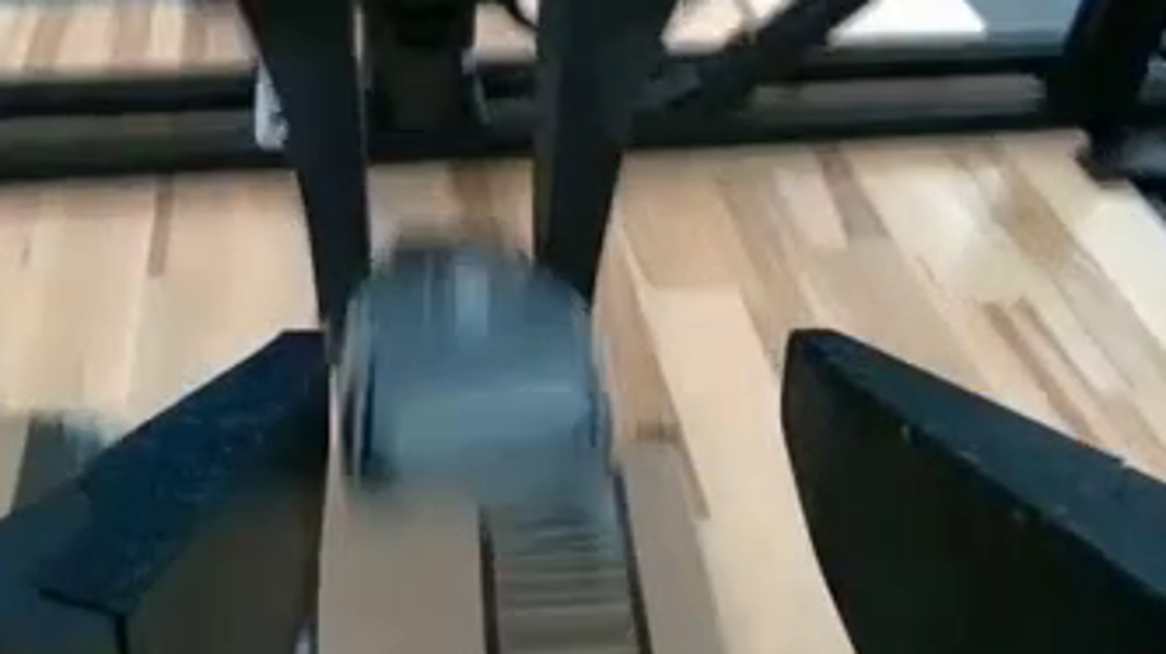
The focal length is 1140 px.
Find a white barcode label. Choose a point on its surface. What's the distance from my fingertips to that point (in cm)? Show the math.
Where the fingertips would meet: pixel (572, 391), depth: about 11.0 cm
White barcode label: pixel (572, 641), depth: about 26.3 cm
Forward = object depth - fingertip depth = 26.3 - 11.0 = 15.3 cm
Right of the fingertips: about 1.4 cm
Down from the fingertips: about 8.5 cm
Total distance = sqrt(forward^2 + right^2 + down^2) = sqrt(15.3^2 + 1.4^2 + 8.5^2) = 17.6 cm
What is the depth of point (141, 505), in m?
0.069
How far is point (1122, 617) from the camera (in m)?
0.061
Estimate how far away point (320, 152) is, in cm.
17.7
